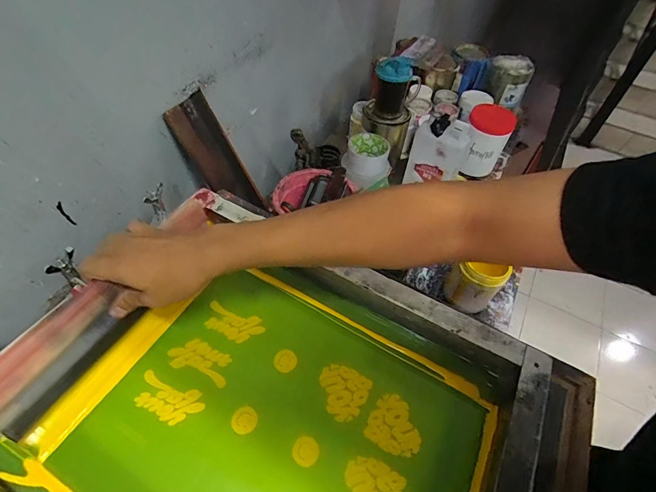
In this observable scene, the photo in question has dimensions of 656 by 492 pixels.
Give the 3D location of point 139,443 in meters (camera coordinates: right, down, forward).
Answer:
(-0.188, 0.196, 0.368)

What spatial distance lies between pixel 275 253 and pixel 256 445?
20.0 cm

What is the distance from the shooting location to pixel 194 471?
356 millimetres

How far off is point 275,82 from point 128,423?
0.756 metres

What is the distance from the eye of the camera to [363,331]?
0.468 meters

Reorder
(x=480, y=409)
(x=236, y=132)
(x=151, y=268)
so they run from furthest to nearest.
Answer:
(x=236, y=132) > (x=480, y=409) > (x=151, y=268)

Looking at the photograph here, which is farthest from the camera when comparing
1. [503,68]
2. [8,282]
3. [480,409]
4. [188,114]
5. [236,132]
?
[503,68]

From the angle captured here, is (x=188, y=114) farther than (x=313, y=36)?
No

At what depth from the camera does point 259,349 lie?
442 millimetres

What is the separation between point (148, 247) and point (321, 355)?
8.96 inches

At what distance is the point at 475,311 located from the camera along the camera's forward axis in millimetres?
675

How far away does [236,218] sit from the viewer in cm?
51.8

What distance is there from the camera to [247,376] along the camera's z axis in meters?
0.420

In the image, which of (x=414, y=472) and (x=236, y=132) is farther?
(x=236, y=132)

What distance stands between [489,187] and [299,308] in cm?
28.1

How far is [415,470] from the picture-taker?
1.225ft

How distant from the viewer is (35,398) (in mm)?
346

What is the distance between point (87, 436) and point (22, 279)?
0.258 meters

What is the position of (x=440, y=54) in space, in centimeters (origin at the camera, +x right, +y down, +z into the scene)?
(28.4, -48.1, 93.1)

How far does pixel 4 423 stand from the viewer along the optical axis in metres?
0.325

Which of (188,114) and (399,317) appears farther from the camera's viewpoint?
(188,114)

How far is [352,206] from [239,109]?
1.821ft

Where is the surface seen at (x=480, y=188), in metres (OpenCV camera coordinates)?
(0.122, -0.046, 0.296)
